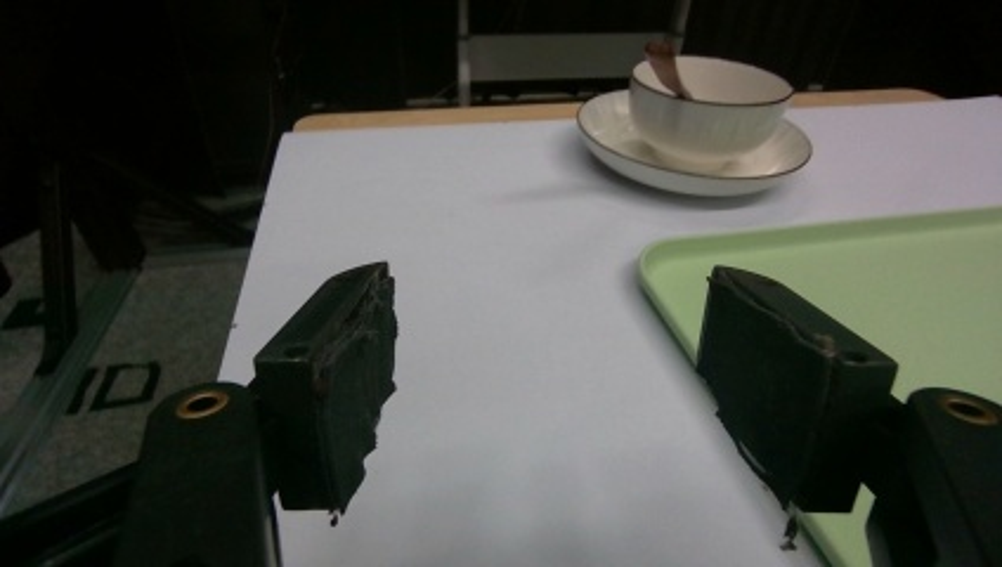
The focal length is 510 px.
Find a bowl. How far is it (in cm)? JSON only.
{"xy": [700, 131], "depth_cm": 35.2}
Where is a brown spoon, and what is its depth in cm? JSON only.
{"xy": [658, 50], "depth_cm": 27.6}
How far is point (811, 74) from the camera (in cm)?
248.3
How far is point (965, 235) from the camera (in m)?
0.348
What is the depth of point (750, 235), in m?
0.320
